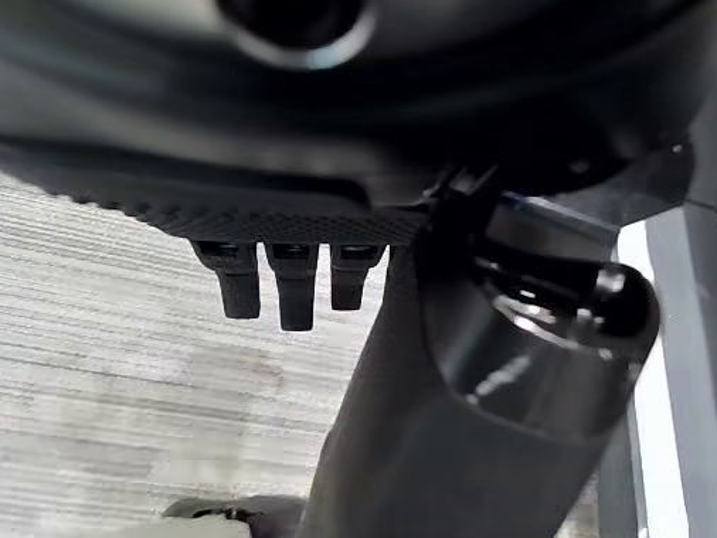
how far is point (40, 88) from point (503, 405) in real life 7.7 cm
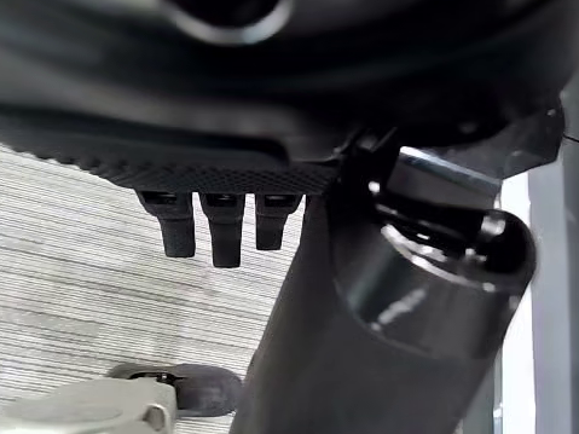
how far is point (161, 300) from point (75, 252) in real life 13.7 cm
